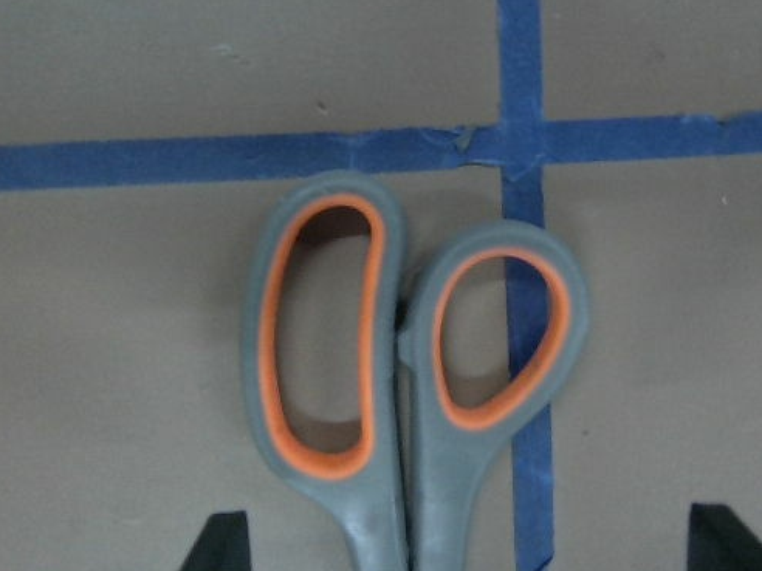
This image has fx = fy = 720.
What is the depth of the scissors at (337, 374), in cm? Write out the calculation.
Physical size ≈ 6.5 cm
Edges: (242, 330), (499, 449)
Size in the image = √((499 − 242)² + (449 − 330)²) = 283 px
Distance = focal length × physical size / size in the image = 720 × 6.5 / 283 = 16.5 cm
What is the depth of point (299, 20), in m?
0.160
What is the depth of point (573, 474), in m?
0.180
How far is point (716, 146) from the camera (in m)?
0.173
